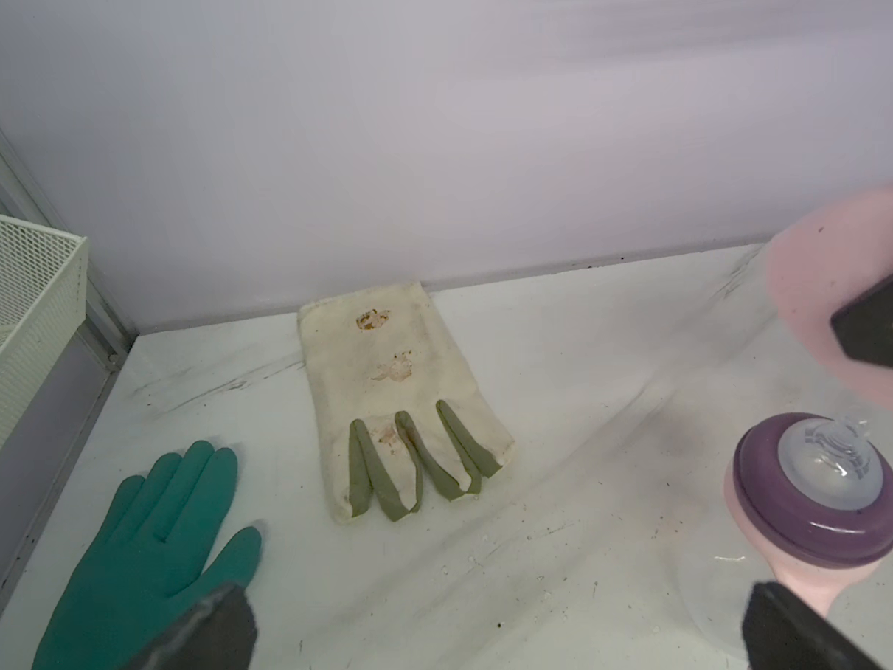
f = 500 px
Q: Width across the cream glove, please. Use cm. Format: JSON
A: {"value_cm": 13.9}
Q: How far away from the viewer does the cream glove sit? Use cm. Format: JSON
A: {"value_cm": 44.1}
